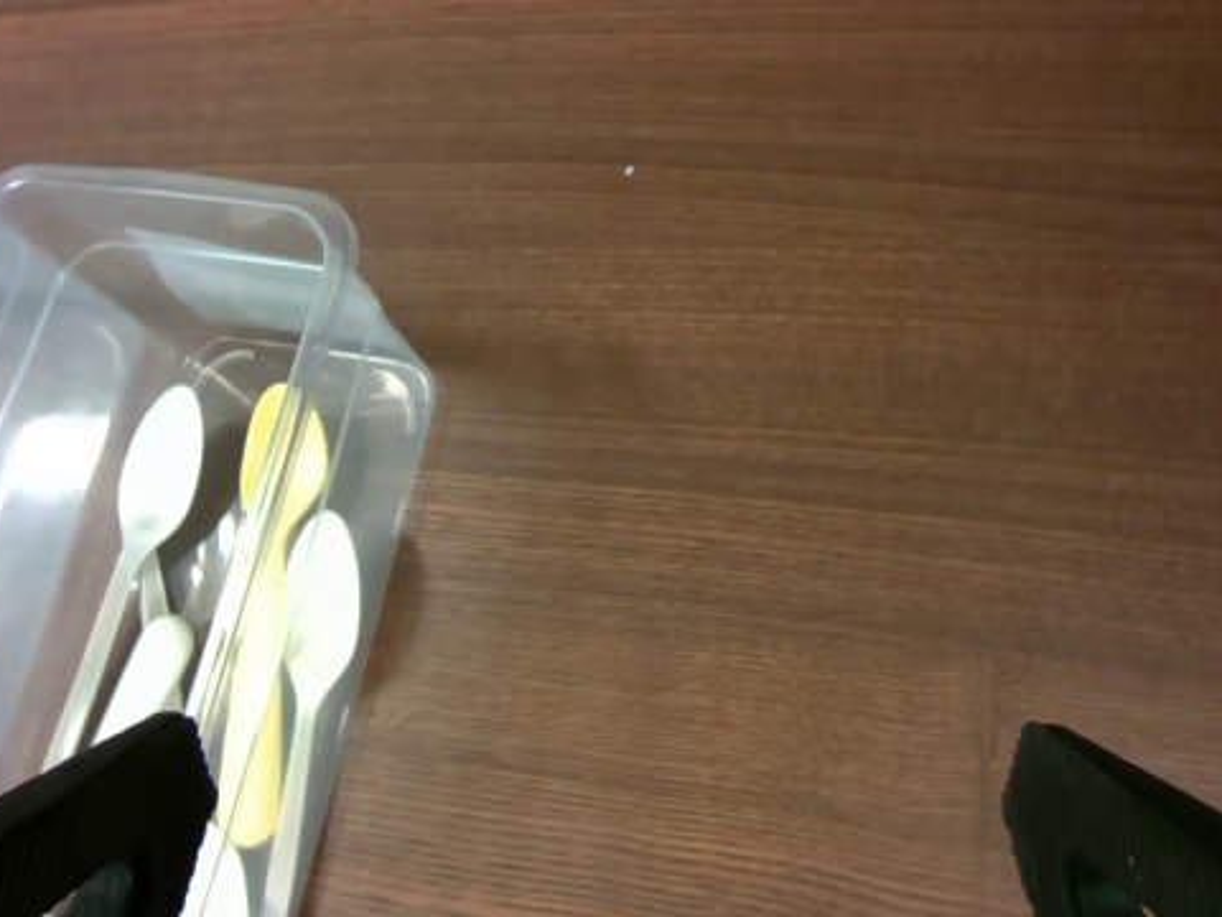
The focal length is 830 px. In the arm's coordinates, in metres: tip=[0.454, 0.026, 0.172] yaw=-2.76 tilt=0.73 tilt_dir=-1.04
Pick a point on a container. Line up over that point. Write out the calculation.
Container: pixel (329, 599)
Where the gripper would land: (683, 725)
Error right in the image ~ -0.118 m
Error up in the image ~ 0.040 m
Image right, in the arm's axes = (cos(yaw), sin(yaw)) = (cos(-2.76), sin(-2.76)) = (-0.928, -0.372)
Image up, in the arm's axes = (-sin(yaw), cos(yaw)) = (0.372, -0.928)
Move = error right * image right + error up * image up = -0.118 * (-0.928, -0.372) + 0.040 * (0.372, -0.928) = (0.124, 0.007) m
Goal = tip + move = (0.454, 0.026) + (0.124, 0.007) = (0.578, 0.033) m
Length of the move = sqrt(0.124**2 + 0.007**2) = 0.124 m
Already lined up (within 0.02 m)? 0.124 >= 0.02, so no
